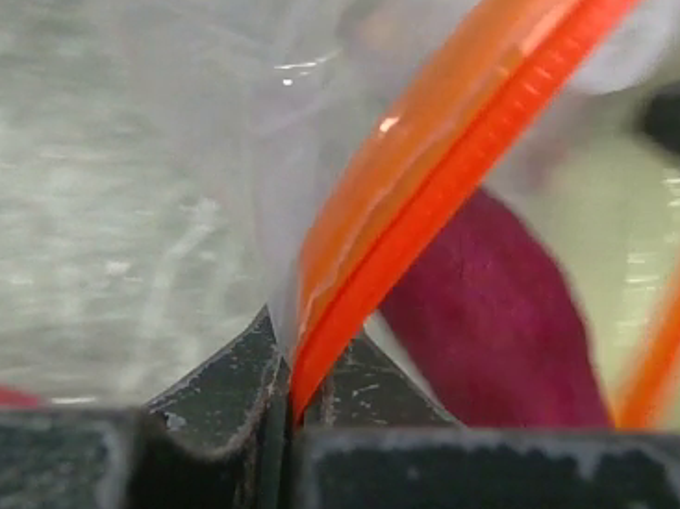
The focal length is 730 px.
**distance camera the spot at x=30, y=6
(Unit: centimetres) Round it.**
The spot at x=30, y=6 sits about 41 centimetres away.

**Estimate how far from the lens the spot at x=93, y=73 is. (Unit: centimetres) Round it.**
41 centimetres.

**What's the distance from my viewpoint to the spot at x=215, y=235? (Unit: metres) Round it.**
Somewhere near 0.40 metres.

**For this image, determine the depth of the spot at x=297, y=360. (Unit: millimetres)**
It's roughly 98 millimetres from the lens.

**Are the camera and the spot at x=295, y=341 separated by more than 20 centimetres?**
nope

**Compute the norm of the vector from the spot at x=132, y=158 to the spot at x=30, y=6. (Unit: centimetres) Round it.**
That's roughly 11 centimetres.

